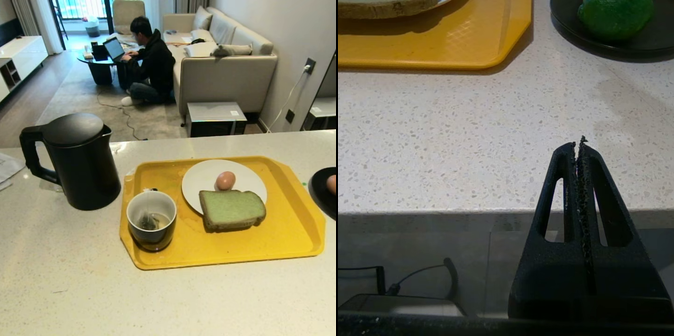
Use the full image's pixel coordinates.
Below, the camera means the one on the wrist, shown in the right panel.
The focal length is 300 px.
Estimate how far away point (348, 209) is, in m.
0.227
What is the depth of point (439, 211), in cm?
23.2
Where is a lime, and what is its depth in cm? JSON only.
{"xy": [615, 16], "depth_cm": 32.6}
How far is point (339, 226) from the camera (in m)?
0.238
